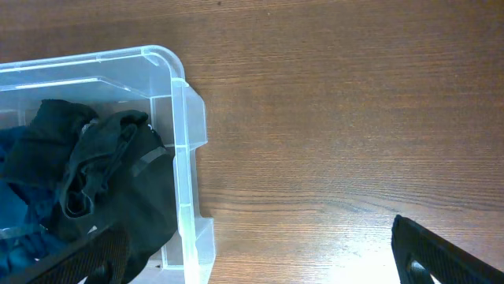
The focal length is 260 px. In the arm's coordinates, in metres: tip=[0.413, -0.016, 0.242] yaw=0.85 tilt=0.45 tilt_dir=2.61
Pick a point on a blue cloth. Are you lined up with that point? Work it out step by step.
Blue cloth: pixel (27, 201)
Where the gripper would land: (267, 169)
Gap right in the image ~ -0.276 m
Gap up in the image ~ -0.034 m
Image right, in the arm's axes = (cos(yaw), sin(yaw)) = (cos(0.85), sin(0.85)) = (0.660, 0.751)
Image up, in the arm's axes = (-sin(yaw), cos(yaw)) = (-0.751, 0.660)
Move = gap right * image right + gap up * image up = -0.276 * (0.660, 0.751) + (-0.034) * (-0.751, 0.660) = (-0.157, -0.230) m
New position = tip + move = (0.413, -0.016) + (-0.157, -0.230) = (0.256, -0.246) m
Length of the move = sqrt((-0.157)**2 + (-0.230)**2) = 0.278 m
Lined up (within 0.02 m)? 0.278 >= 0.02, so no
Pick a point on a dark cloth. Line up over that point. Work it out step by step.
Dark cloth: pixel (39, 155)
Where the gripper would land: (267, 169)
Gap right in the image ~ -0.260 m
Gap up in the image ~ 0.020 m
Image right, in the arm's axes = (cos(yaw), sin(yaw)) = (cos(0.85), sin(0.85)) = (0.660, 0.751)
Image up, in the arm's axes = (-sin(yaw), cos(yaw)) = (-0.751, 0.660)
Move = gap right * image right + gap up * image up = -0.260 * (0.660, 0.751) + 0.020 * (-0.751, 0.660) = (-0.187, -0.182) m
New position = tip + move = (0.413, -0.016) + (-0.187, -0.182) = (0.226, -0.198) m
Length of the move = sqrt((-0.187)**2 + (-0.182)**2) = 0.261 m
Lined up before the move (within 0.02 m)? 0.261 >= 0.02, so no
